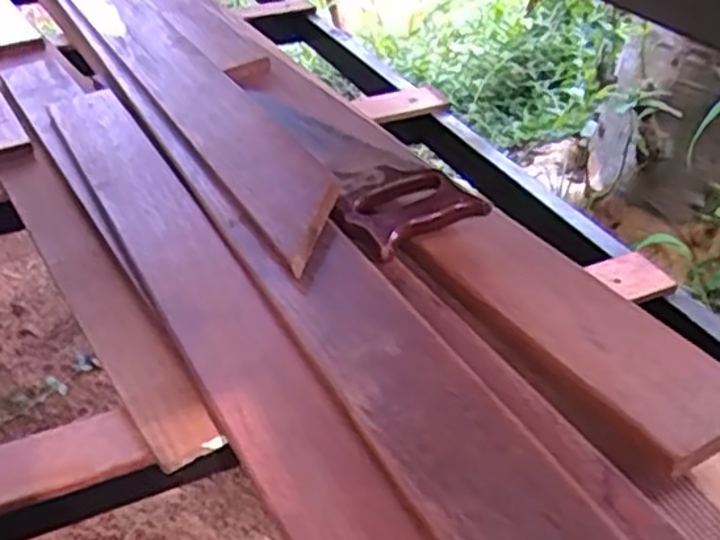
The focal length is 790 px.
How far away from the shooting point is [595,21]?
8.382 feet

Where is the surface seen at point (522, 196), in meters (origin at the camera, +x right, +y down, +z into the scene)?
(0.203, -0.092, 0.996)

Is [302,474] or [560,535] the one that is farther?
[302,474]

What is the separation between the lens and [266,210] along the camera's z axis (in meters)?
0.73

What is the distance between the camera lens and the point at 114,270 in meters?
0.80

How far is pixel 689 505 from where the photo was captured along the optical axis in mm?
505

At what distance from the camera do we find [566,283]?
0.64 metres

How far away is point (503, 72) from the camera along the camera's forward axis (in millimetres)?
2835

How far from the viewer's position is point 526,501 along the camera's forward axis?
47.1 cm

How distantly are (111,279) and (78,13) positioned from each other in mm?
687

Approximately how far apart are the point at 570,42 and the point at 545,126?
47.0 cm

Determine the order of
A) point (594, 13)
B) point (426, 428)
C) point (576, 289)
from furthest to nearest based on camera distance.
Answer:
point (594, 13) > point (576, 289) > point (426, 428)

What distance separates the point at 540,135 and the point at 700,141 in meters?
0.81

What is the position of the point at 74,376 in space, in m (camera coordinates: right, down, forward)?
(-0.658, 0.246, 1.827)

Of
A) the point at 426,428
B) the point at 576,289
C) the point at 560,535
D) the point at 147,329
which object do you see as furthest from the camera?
the point at 147,329

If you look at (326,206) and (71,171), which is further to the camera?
(71,171)

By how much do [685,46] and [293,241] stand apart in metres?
1.22

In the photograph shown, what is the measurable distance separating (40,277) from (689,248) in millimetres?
1630

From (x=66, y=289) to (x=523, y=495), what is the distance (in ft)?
1.68

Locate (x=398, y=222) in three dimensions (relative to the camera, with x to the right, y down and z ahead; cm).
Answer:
(3.4, -4.1, 69.6)

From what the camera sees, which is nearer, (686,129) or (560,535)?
(560,535)

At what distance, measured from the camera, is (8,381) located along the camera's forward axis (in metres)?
1.80

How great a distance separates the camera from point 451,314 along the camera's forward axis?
641mm
